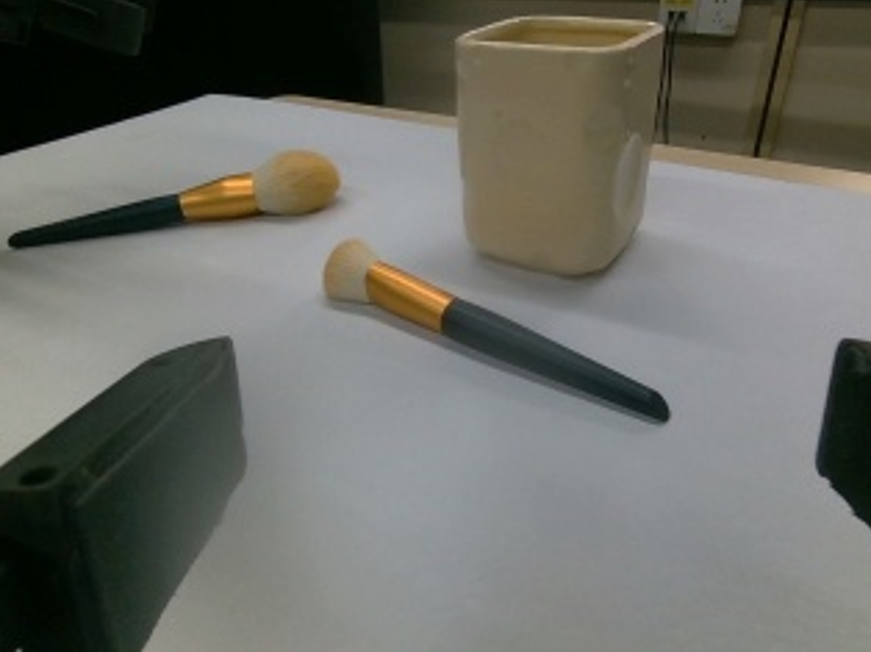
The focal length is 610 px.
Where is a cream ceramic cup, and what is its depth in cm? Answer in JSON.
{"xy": [556, 73], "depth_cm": 24.6}
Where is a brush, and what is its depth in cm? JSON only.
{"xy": [364, 281], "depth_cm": 27.8}
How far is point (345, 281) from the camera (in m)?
0.281
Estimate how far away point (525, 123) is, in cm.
26.3
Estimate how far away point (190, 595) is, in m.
0.167
